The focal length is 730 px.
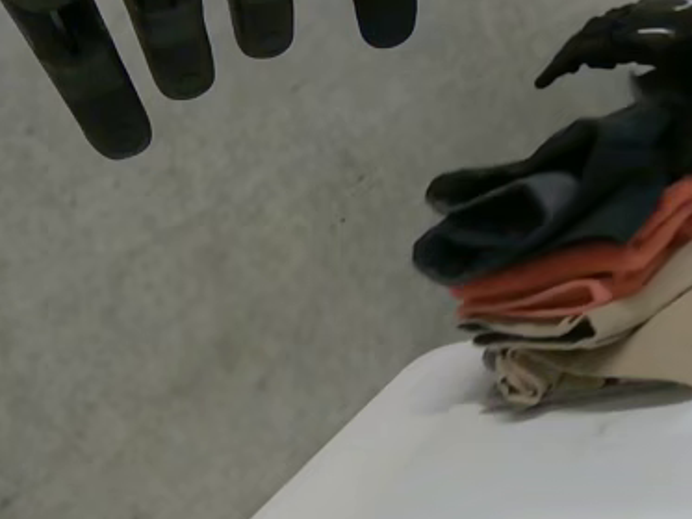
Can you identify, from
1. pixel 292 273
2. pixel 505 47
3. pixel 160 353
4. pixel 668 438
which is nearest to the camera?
pixel 668 438

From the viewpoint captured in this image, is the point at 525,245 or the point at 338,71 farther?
the point at 338,71

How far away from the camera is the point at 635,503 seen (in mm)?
443

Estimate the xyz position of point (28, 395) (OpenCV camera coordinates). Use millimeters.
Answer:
(-283, 123, 667)

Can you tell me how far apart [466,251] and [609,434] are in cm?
18.9

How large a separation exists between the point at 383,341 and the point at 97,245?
38.2cm

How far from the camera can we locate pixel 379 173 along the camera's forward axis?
102.7 centimetres

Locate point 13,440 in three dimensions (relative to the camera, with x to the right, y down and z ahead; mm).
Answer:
(-290, 160, 649)

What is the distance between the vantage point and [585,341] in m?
0.537

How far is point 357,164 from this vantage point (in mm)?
1004

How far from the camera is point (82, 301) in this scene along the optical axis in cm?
72.0

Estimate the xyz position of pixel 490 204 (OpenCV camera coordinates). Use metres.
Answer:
(0.117, -0.044, 0.585)

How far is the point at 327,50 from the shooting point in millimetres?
1019

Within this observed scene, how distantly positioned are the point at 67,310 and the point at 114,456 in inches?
5.75

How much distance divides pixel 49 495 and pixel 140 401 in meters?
0.120

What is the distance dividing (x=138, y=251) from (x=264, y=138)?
22.9 centimetres

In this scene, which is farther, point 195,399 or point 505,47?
point 505,47

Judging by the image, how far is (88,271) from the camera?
732 mm

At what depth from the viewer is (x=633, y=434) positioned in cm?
51.5

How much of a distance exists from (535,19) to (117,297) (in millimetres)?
1008

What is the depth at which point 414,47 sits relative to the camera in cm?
113.8

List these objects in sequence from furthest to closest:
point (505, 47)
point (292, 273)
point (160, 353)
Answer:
point (505, 47), point (292, 273), point (160, 353)

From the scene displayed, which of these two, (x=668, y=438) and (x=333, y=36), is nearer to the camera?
(x=668, y=438)
